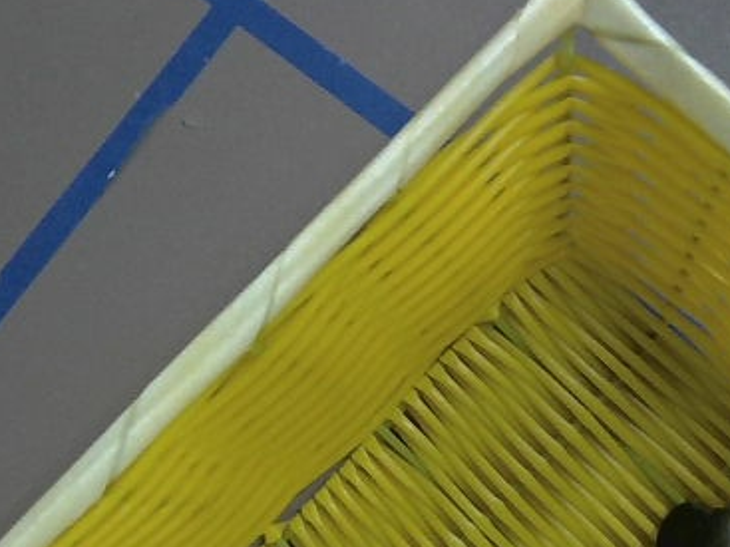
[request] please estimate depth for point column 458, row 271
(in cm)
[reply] 23.2
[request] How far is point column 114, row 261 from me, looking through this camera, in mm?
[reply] 272
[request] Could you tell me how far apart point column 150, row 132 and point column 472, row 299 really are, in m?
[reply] 0.110
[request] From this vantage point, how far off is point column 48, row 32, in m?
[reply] 0.282
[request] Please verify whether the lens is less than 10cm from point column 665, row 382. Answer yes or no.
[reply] No.
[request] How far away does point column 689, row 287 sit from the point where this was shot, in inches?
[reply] 9.3
